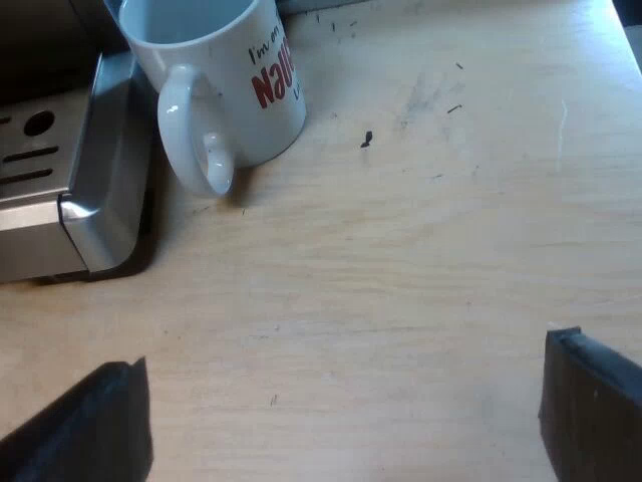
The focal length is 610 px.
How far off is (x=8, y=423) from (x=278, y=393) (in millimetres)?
142

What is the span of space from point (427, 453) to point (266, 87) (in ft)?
0.678

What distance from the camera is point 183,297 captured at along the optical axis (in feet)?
1.100

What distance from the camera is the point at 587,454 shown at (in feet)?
0.296

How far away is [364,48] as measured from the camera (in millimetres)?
414

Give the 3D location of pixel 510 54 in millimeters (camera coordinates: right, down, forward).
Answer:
(112, -123, 385)

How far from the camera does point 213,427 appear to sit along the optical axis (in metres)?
0.291

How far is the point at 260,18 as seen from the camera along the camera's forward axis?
0.313 metres

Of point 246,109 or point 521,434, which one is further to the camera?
point 246,109

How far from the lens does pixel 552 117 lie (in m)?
0.351

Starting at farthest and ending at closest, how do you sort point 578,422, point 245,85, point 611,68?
point 611,68
point 245,85
point 578,422

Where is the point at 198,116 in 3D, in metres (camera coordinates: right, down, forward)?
(-0.068, -0.069, 0.316)

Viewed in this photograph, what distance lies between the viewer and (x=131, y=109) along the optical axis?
0.357m

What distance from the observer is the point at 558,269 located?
0.984 ft

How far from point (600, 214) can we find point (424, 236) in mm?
88

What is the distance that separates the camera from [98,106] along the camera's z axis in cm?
34.9

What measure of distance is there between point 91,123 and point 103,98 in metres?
0.019

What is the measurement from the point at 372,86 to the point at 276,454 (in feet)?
0.769

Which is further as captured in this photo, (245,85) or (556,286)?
(245,85)

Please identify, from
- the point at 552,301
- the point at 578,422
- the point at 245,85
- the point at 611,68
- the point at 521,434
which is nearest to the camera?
the point at 578,422

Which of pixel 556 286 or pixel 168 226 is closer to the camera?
pixel 556 286

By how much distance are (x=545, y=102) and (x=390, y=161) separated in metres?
0.095

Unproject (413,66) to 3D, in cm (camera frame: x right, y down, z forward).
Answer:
(5.4, -11.9, 39.6)
